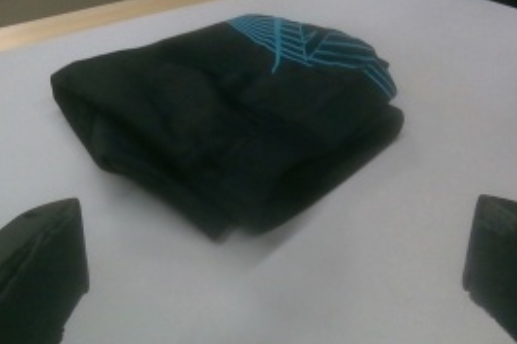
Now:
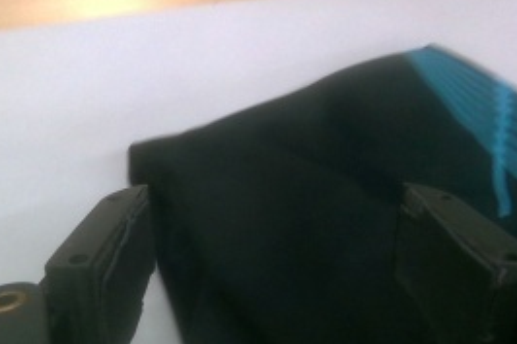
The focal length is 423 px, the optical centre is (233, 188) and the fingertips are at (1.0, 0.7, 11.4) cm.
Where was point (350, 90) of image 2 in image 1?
[184, 36]
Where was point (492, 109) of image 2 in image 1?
[272, 33]
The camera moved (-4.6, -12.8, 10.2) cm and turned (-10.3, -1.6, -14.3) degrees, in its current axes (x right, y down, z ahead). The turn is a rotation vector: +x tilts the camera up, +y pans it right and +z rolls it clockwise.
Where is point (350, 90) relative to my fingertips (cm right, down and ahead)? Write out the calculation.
Match in image 1: (184, 36)
Lens distortion: small
With the camera's turn undone = (184, 36) rotated by (10.3, 1.6, 14.3) degrees = (244, -63)
Disparity in y = -63 - 90 = -153 px
Pixels from centre = -63 - 188 = -251 px
Depth = (focal length · move down - pixels from centre · move ahead) / disparity = (423 · (-12.8) - (-251) · 10.2) / (-153) = (-5414.4 - (-2560.2)) / (-153) = -2854.2 / (-153) = 18.7 cm
Right of the camera = (x - centre x) · depth / focal length = (350 - 233) · 18.7 / 423 = 5.2 cm
Down from the camera = (y - centre y) · depth / focal length = (90 - 188) · 18.7 / 423 = -4.3 cm
From the fingertips = (right, down, depth) - fingertips = (5.2, -4.3, 18.7) - (1.0, 0.7, 11.4) = (4.2, -5.0, 7.3) cm
Between the fingers? no
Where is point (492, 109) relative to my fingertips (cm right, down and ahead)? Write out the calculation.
Match in image 1: (272, 33)
Lens distortion: small
With the camera's turn undone = (272, 33) rotated by (10.3, 1.6, 14.3) degrees = (338, -43)
Disparity in x = 338 - 492 = -154 px
Pixels from centre = 338 - 233 = 105 px
Depth = (focal length · move right - pixels from centre · move ahead) / disparity = (423 · (-4.6) - 105 · 10.2) / (-154) = (-1945.8 - 1071) / (-154) = -3016.8 / (-154) = 19.6 cm
Right of the camera = (x - centre x) · depth / focal length = (492 - 233) · 19.6 / 423 = 12.0 cm
Down from the camera = (y - centre y) · depth / focal length = (109 - 188) · 19.6 / 423 = -3.7 cm
From the fingertips = (right, down, depth) - fingertips = (12.0, -3.7, 19.6) - (1.0, 0.7, 11.4) = (11.0, -4.4, 8.2) cm
Between the fingers? no
